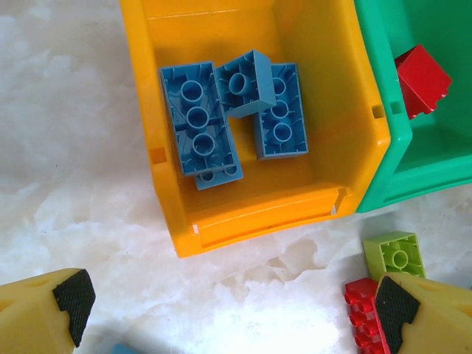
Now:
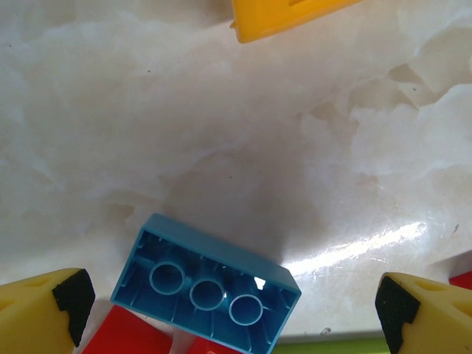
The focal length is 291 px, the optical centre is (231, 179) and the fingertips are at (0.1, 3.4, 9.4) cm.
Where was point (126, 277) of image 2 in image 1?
out of view
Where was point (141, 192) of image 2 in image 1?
[110, 327]
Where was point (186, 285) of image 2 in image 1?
out of view
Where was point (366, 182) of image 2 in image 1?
[253, 326]
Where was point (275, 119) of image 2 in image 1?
[199, 284]
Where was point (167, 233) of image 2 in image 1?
out of view
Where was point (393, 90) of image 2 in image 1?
[270, 271]
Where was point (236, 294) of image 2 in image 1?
out of view
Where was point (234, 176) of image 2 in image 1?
[171, 319]
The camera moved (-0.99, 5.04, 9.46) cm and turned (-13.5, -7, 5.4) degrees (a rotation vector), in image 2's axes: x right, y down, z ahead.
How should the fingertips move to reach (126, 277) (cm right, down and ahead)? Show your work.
Match in image 1: out of view, so can't triangulate
Depth by eye: about 10.7 cm
Right of the camera = (x - centre x) * depth / focal length = (126 - 231) * 10.7 / 291 = -3.9 cm
Down from the camera = (y - centre y) * depth / focal length = (277 - 179) * 10.7 / 291 = 3.6 cm
Offset = (right, down, depth) - fingertips = (-3.9, 3.6, 10.7) - (0.1, 3.4, 9.4) = (-4.0, 0.2, 1.3) cm
Between the fingers? maybe
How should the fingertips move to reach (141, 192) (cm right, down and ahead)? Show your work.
Match in image 1: (110, 327)
Lens distortion: small
With the camera's turn undone = (110, 327) rotated by (13.5, 7, -5.4) degrees = (168, 253)
Parallax in y = 253 - 192 = 61 px
Pixels from centre = 253 - 179 = 74 px
Depth = (focal length * move down - pixels from centre * move ahead) / parallax = (291 * 5.04 - 74 * 9.46) / 61 = (1466.64 - 700.04) / 61 = 766.6 / 61 = 12.6 cm
Right of the camera = (x - centre x) * depth / focal length = (141 - 231) * 12.6 / 291 = -3.9 cm
Down from the camera = (y - centre y) * depth / focal length = (192 - 179) * 12.6 / 291 = 0.6 cm
Offset = (right, down, depth) - fingertips = (-3.9, 0.6, 12.6) - (0.1, 3.4, 9.4) = (-4.0, -2.8, 3.2) cm
Between the fingers? no
